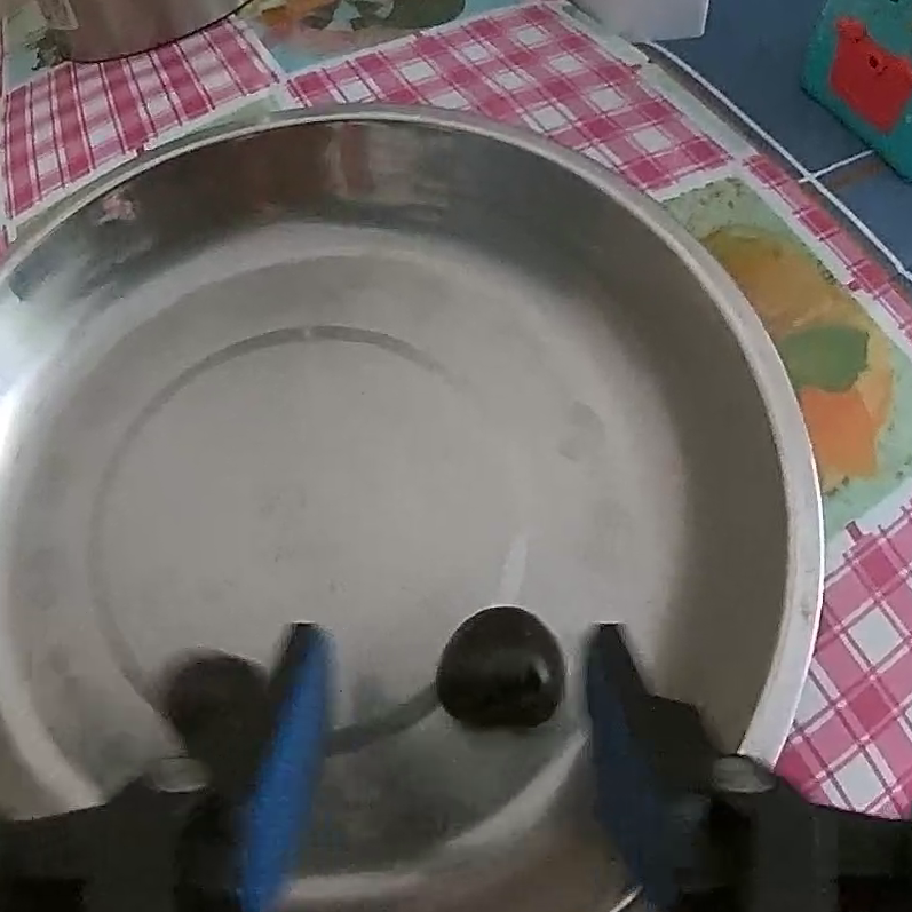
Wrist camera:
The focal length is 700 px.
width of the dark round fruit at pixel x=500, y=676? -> Looks like 2.6 centimeters.
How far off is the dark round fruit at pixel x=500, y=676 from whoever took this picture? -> Roughly 13.5 centimeters.
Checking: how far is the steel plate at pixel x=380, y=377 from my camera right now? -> It's roughly 18.3 centimeters from the lens.
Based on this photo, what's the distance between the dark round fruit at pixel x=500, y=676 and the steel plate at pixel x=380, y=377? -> Straight line: 8.6 centimeters.
